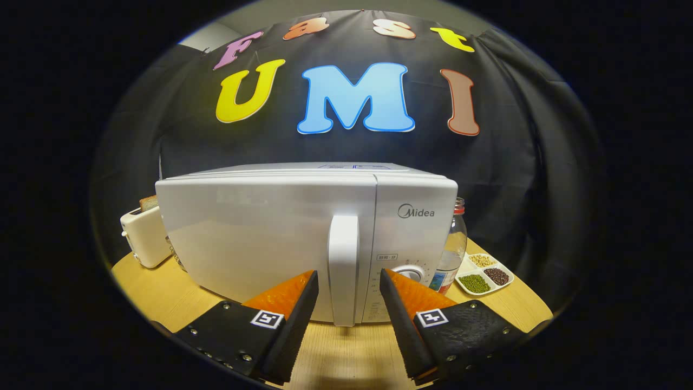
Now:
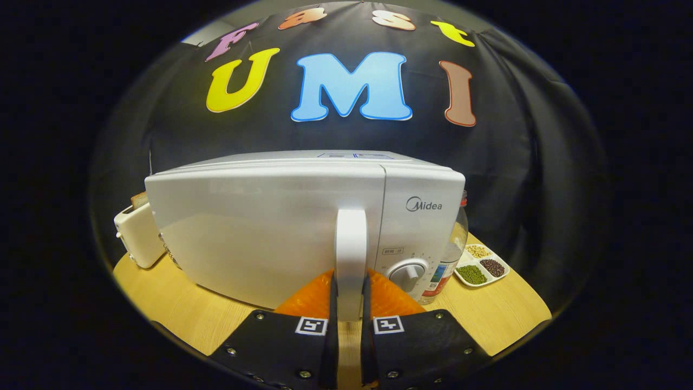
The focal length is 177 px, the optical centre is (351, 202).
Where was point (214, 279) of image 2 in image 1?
[217, 281]
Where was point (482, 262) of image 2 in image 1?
[486, 271]
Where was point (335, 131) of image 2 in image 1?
[340, 144]
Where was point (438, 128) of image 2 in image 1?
[442, 138]
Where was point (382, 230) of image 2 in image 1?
[375, 236]
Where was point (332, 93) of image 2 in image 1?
[336, 106]
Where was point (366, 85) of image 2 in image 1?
[369, 97]
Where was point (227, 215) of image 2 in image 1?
[231, 219]
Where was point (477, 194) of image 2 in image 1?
[481, 204]
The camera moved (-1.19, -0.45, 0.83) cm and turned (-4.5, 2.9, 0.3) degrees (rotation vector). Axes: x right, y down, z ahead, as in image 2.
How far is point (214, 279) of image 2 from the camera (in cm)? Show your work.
In image 1: (217, 281)
Lens distortion: too large to triangulate
Estimated depth ≈ 16.1 cm
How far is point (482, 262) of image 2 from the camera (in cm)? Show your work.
In image 1: (486, 271)
Lens distortion: too large to triangulate
Estimated depth ≈ 29.8 cm
